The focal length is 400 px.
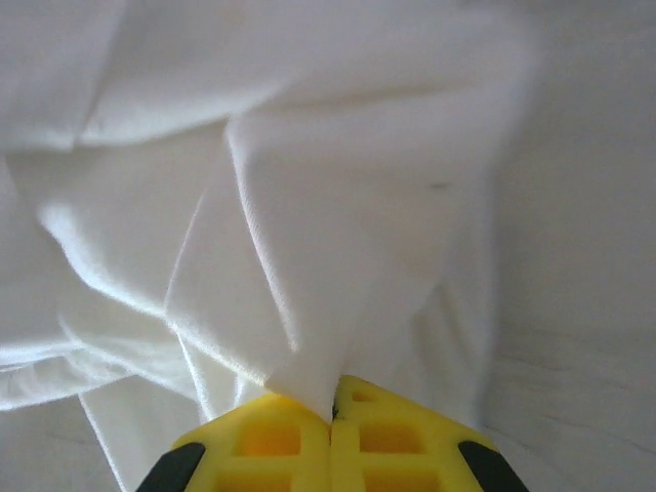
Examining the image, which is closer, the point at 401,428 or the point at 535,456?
the point at 401,428

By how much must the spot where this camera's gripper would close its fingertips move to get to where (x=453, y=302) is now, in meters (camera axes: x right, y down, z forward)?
(0.042, -0.016, 0.042)

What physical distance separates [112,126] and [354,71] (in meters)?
0.093

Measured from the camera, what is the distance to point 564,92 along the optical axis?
12.7 cm

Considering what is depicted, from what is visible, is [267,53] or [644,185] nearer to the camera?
[644,185]

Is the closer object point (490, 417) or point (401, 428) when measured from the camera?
point (401, 428)

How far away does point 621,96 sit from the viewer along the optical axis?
0.398 feet

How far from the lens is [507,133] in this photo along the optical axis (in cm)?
13.2

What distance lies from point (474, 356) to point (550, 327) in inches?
1.00

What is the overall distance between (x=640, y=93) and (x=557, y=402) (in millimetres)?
97

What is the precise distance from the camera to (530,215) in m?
0.129

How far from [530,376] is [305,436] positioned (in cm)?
9.4

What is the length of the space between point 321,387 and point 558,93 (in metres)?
0.117

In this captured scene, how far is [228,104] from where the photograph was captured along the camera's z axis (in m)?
0.142

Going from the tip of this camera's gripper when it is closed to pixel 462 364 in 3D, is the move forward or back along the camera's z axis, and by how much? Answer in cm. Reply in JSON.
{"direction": "forward", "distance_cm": 4.1}

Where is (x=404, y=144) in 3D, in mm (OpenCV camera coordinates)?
(26, -34, 131)

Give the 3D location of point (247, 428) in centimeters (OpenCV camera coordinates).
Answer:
(-1.3, 3.2, 7.0)

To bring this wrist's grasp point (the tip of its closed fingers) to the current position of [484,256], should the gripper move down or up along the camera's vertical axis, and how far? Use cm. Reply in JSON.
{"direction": "up", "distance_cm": 3.2}

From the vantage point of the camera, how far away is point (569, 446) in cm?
12.4

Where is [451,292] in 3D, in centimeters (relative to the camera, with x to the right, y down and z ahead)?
(4.3, 1.5, 13.6)

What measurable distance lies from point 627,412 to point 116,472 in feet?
0.669

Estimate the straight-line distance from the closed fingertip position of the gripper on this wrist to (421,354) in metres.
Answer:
0.054

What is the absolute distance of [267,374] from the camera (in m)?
0.083

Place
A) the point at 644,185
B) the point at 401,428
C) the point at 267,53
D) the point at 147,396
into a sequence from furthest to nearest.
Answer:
the point at 147,396, the point at 267,53, the point at 644,185, the point at 401,428

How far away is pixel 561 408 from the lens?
125mm

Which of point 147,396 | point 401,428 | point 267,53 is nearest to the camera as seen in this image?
point 401,428

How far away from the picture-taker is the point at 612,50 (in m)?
0.122
